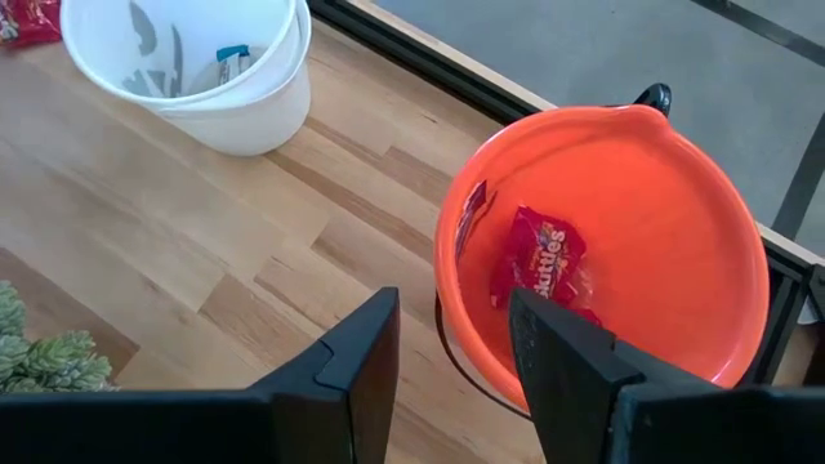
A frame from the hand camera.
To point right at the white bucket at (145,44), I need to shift 226 mm left and 80 mm up.
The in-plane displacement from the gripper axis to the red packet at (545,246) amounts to 84 mm right and 67 mm down.
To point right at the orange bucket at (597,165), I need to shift 98 mm right and 4 mm up.
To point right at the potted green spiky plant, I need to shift 219 mm left and 95 mm down.
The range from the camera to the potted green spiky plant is 231 mm.
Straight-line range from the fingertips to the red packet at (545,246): 225 mm.
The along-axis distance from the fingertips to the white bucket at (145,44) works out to 255 mm.
